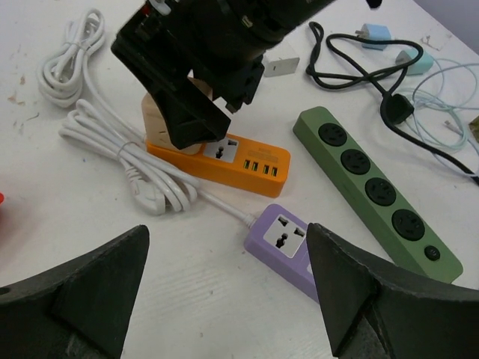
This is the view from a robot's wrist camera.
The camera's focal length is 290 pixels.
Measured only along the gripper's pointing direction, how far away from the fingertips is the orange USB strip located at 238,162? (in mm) 145
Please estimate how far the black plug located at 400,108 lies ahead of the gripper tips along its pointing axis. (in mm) 271
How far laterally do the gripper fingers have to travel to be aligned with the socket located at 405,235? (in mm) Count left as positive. -175
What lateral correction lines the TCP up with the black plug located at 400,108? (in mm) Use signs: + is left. -232
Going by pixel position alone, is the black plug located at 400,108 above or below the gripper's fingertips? above
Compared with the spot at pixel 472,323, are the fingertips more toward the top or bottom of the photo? top
